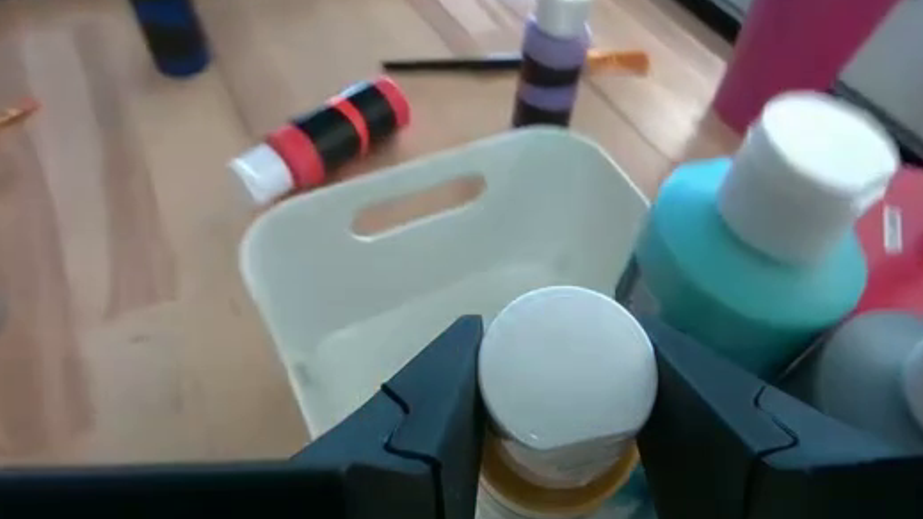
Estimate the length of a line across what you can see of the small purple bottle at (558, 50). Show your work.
Physical span ≈ 3.2 cm
Endpoints: (523, 45), (586, 54)
Apparent span = √((586 − 523)² + (54 − 45)²) = 64 px
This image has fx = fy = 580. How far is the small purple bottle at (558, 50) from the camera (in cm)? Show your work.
Depth = focal length × physical span / apparent span = 580 × 3.2 / 64 = 29.0 cm
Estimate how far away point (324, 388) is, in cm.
23.7
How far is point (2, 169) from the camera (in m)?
0.289
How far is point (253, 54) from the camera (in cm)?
37.2
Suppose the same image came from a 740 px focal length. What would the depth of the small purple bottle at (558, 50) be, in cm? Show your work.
Depth = focal length × physical span / apparent span = 740 × 3.2 / 64 = 37.0 cm
